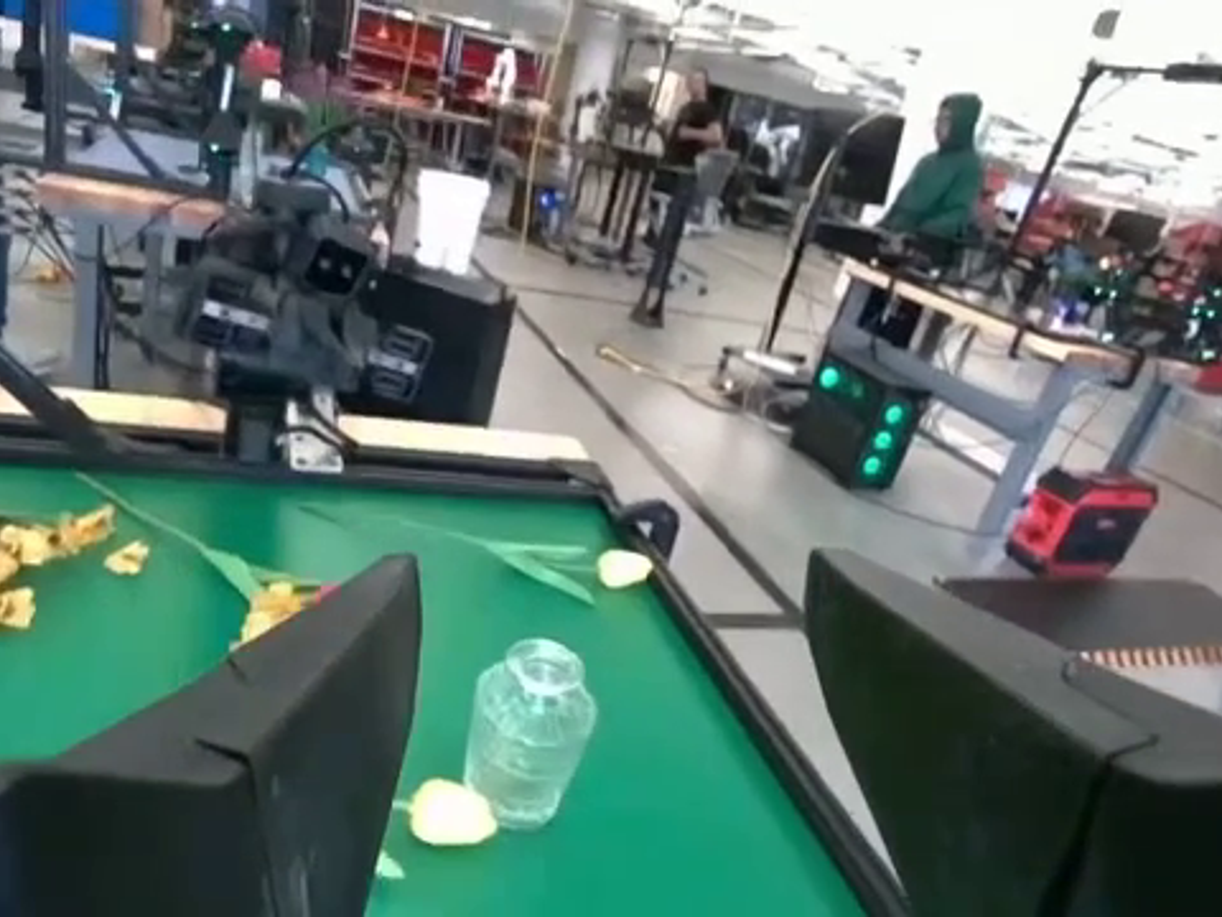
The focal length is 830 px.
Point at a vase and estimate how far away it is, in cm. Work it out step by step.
Location: (530, 737)
Edges: (497, 820), (556, 643)
Span in the image = sqrt((556 - 497)^2 + (820 - 643)^2) = 187 px
True span ≈ 11.0 cm
Distance = focal length * true span / span in the image = 830 * 11.0 / 187 = 48.8 cm
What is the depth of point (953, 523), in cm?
348.5
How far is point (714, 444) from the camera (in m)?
3.723
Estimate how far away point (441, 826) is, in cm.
47.1
